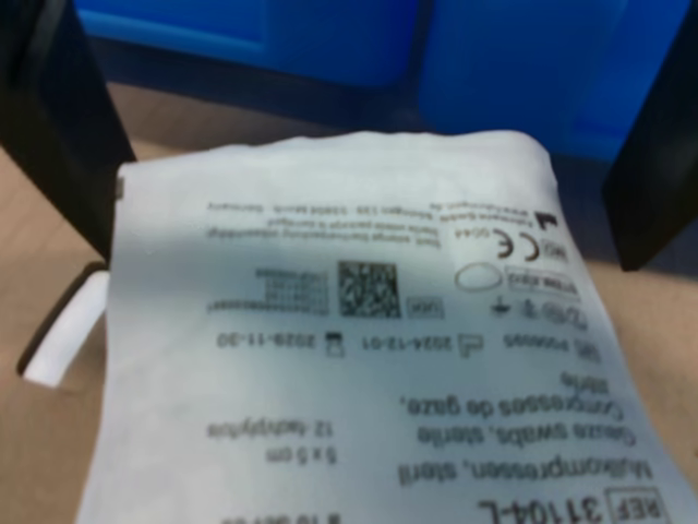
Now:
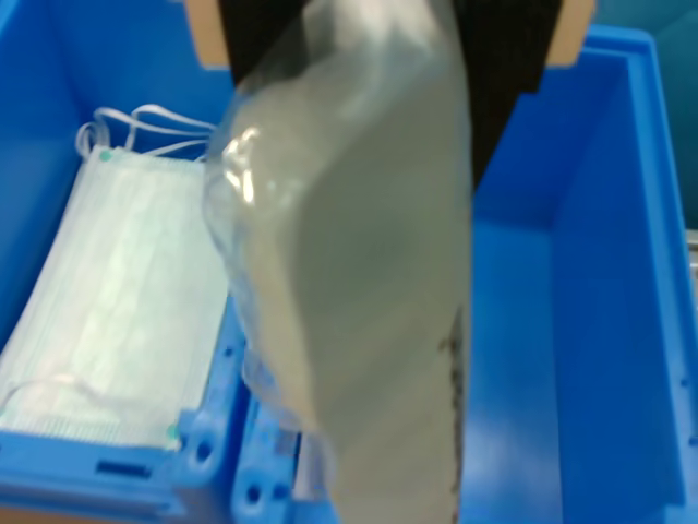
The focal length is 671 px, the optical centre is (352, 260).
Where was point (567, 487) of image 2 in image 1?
out of view
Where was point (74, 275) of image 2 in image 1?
out of view
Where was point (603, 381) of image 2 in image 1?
out of view
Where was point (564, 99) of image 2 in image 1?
out of view
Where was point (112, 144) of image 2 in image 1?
out of view
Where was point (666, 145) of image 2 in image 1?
out of view
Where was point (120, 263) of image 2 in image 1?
out of view
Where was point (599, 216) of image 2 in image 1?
out of view
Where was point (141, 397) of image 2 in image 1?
out of view
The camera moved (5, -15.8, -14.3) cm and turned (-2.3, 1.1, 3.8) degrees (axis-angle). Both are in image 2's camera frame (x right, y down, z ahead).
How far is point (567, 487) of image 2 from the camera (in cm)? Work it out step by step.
Same point in image 1: out of view, so can't triangulate
Depth by eye: about 31.0 cm
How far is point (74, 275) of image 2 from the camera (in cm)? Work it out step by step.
Same point in image 1: out of view, so can't triangulate
Depth by eye: about 34.8 cm
